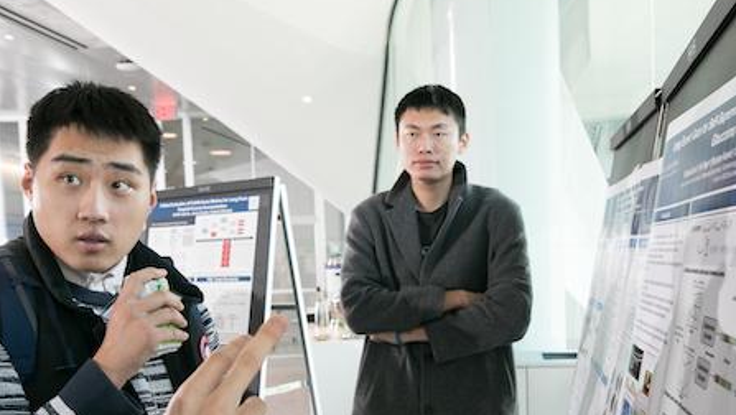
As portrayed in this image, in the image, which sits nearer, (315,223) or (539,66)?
(539,66)

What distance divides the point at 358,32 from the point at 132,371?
15.5 feet

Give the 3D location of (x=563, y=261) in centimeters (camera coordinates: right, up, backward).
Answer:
(102, -28, -341)

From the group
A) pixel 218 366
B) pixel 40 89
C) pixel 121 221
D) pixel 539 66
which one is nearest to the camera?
pixel 218 366

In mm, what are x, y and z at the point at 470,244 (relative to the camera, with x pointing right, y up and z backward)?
(308, -113, -1986)

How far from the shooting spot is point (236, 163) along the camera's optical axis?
10.8 metres

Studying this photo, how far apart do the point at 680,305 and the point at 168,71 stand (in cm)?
568

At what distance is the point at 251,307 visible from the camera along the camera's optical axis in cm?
254

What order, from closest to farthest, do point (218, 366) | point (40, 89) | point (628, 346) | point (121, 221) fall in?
point (218, 366)
point (628, 346)
point (121, 221)
point (40, 89)

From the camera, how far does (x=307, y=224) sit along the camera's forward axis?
9861 millimetres

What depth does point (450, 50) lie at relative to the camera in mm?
4103

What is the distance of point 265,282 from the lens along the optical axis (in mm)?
2561

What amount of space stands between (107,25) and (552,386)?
442 cm

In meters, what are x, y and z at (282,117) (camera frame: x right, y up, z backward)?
(-0.76, 0.80, -6.16)

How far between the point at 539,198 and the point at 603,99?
2.04 feet

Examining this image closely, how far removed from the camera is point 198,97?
619cm

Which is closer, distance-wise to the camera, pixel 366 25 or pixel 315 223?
pixel 366 25

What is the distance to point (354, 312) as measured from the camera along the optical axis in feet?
6.41

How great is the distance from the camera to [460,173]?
2106 mm

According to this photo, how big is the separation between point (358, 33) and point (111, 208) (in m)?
4.44

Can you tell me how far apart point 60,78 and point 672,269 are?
958 centimetres

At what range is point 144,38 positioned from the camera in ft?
18.4

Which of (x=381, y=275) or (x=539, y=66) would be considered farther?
(x=539, y=66)
